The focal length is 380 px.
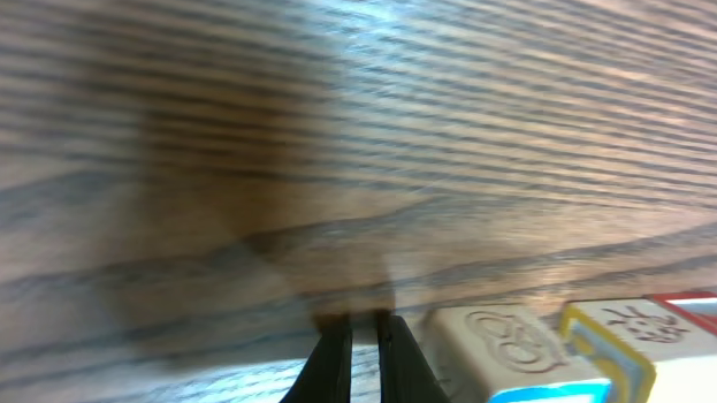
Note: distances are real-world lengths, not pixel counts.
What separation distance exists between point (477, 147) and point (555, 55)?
2.8 cm

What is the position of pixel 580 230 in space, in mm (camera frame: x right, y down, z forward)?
(63, 8, 105)

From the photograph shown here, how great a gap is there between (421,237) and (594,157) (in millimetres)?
52

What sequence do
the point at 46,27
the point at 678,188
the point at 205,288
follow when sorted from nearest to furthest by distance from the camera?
the point at 46,27, the point at 205,288, the point at 678,188

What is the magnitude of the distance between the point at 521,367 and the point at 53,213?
102 mm

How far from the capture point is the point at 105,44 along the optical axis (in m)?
0.067

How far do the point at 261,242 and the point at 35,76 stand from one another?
5.1 centimetres

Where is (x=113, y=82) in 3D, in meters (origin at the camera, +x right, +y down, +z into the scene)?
(-0.045, -0.022, 0.069)

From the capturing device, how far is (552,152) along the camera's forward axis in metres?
0.095

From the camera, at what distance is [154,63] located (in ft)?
0.230

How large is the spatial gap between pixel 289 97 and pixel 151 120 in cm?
2.7

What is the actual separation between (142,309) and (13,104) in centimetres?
4.6

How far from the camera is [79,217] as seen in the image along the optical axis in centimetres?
7.5

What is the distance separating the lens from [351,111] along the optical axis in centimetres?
8.1

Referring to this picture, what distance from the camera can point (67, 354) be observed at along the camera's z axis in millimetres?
82

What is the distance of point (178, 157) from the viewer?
0.076 metres

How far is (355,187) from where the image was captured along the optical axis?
0.282ft

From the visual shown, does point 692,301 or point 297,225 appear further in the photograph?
point 692,301

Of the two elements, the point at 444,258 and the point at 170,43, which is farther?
the point at 444,258

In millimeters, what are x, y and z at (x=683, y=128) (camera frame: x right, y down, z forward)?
(91, -20, 103)

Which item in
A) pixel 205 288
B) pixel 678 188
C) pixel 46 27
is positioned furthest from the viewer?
pixel 678 188

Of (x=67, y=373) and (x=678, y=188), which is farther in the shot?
(x=678, y=188)

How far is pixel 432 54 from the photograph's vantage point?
0.266 feet
